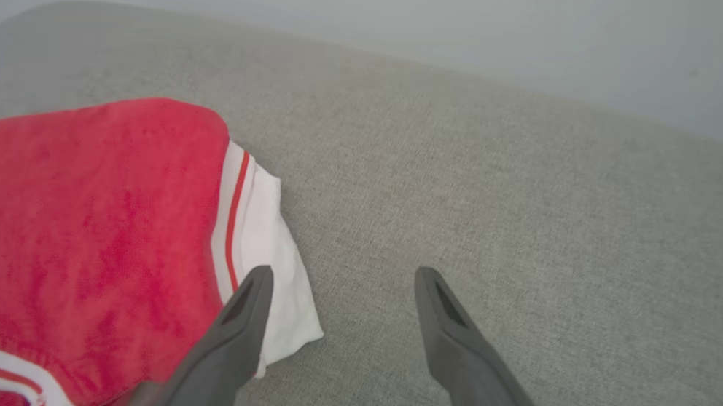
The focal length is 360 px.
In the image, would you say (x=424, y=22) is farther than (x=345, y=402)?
Yes

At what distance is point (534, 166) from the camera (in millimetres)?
249

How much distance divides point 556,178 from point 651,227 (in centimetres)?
5.9

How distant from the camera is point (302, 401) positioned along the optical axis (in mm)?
163

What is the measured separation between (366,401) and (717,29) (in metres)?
0.502

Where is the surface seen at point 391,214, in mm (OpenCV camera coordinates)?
(18, 7, 222)

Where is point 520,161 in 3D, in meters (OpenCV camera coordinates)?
(0.107, -0.028, 0.251)

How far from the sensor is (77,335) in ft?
0.441

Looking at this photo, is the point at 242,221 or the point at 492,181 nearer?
the point at 242,221

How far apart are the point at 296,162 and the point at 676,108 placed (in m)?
0.483

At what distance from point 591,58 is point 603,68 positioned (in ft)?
0.064

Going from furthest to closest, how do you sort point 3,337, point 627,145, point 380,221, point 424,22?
1. point 424,22
2. point 627,145
3. point 380,221
4. point 3,337

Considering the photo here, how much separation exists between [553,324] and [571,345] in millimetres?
12

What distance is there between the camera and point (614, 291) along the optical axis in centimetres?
19.5

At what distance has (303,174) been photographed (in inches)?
9.42

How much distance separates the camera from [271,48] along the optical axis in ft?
1.132

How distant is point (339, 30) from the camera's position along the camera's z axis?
53.6cm

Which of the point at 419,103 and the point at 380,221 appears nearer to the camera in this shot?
the point at 380,221

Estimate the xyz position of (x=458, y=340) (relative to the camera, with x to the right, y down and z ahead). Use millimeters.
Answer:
(21, 30, 80)

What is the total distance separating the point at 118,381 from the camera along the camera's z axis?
5.13 inches

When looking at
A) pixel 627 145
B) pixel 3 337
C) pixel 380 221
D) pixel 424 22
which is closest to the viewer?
pixel 3 337

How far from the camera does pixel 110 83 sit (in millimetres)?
311

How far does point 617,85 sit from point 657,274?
350mm
